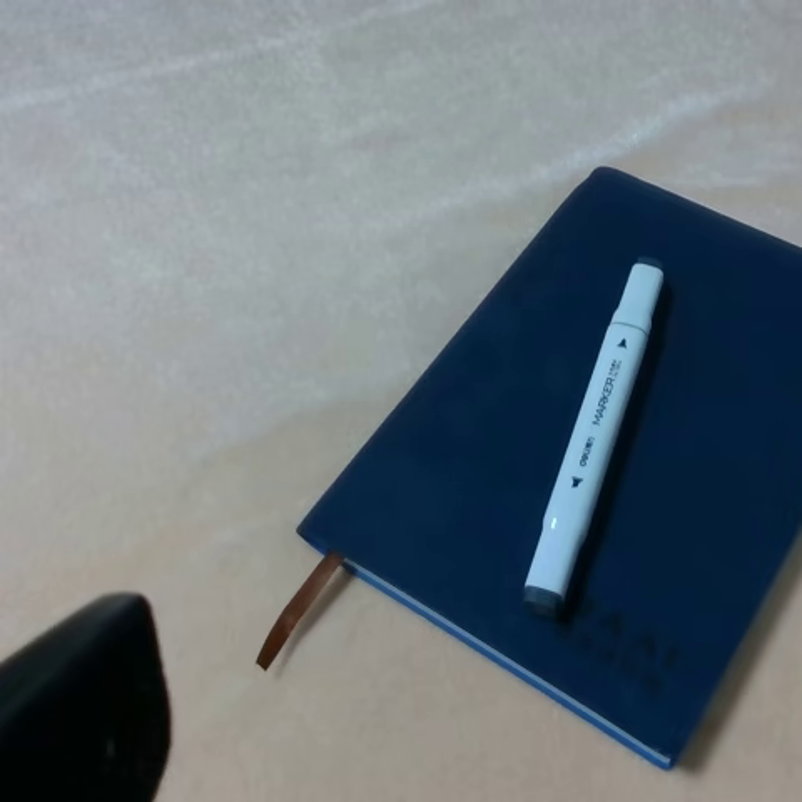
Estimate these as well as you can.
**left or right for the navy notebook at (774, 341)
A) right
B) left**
A

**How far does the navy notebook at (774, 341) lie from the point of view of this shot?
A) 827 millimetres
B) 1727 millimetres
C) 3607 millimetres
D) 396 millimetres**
D

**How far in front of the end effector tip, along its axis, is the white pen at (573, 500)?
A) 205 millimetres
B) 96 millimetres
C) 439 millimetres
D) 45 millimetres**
A

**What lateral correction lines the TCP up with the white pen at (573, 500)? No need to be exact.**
Right: 8 millimetres

